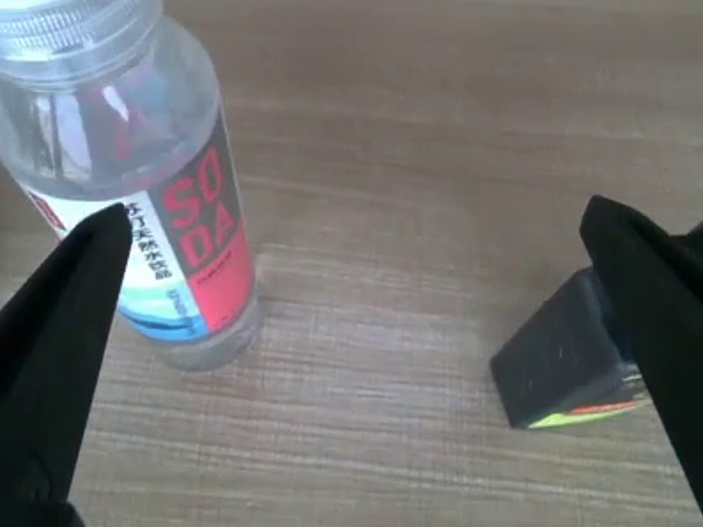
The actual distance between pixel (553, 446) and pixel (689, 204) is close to 14.7 cm.
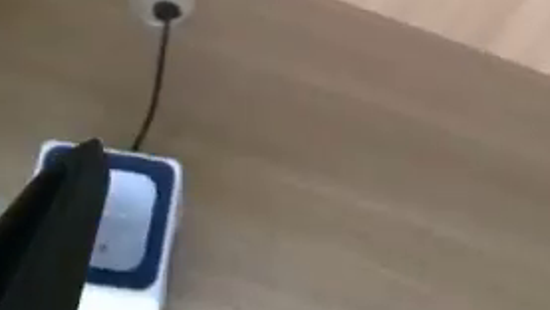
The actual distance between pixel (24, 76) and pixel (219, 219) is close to 19.3 cm.
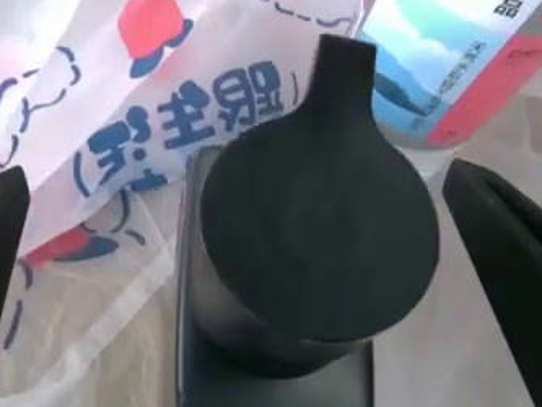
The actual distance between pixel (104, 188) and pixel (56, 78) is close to 6.1 cm.
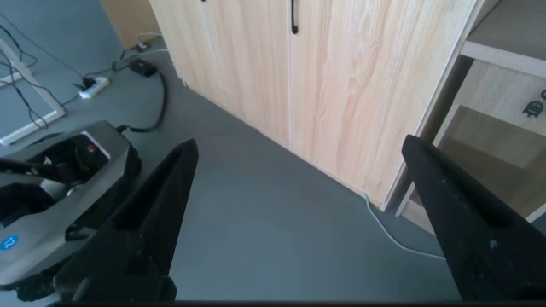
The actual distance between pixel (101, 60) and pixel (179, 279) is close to 141.2 cm.
